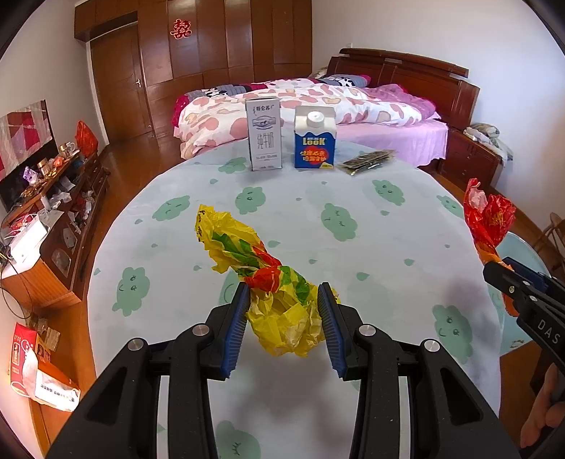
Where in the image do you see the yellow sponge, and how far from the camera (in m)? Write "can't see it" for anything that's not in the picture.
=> can't see it
Where in the image do you see a yellow bag, and how far from the camera (in m)? Write "can't see it" for anything that's not in the picture.
=> <279, 303>, 0.107 m
Can the camera see the tabletop right now? Reply YES or NO.
=> YES
hey which is further back, pixel <399, 299> or pixel <314, 93>
=> pixel <314, 93>
Give the pixel coordinates of a dark flat packet. Write "can't see it" for anything that's not in the picture.
=> <368, 162>
Is the gap between the camera and pixel <299, 214> smaller than 0.1 m? Reply YES or NO.
=> NO
